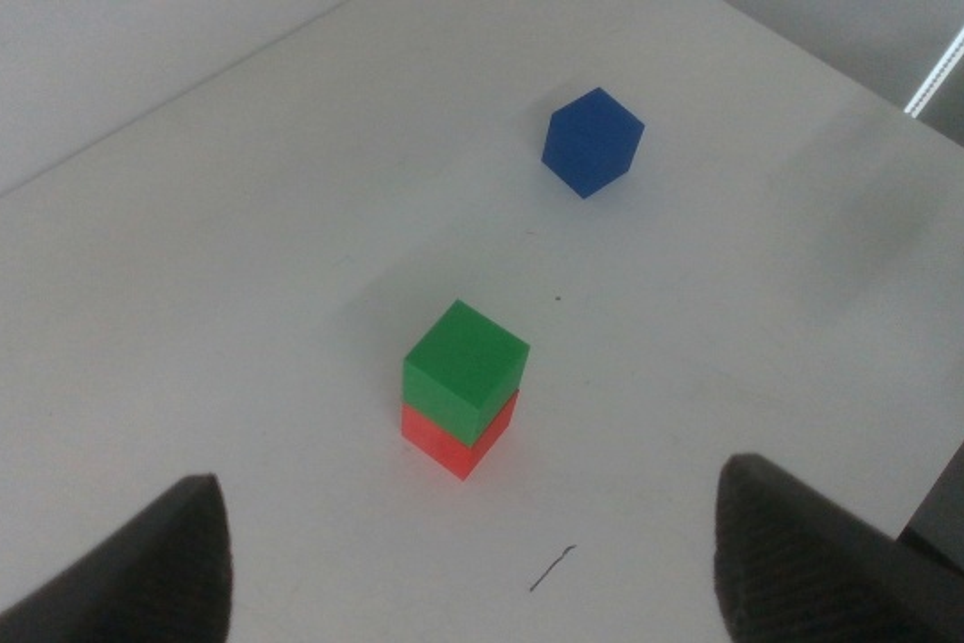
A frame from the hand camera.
Is the green cube near (465, 363) less than 16 centimetres away from the gripper tips or not? Write 1 for yes and 0 for no.
=> 0
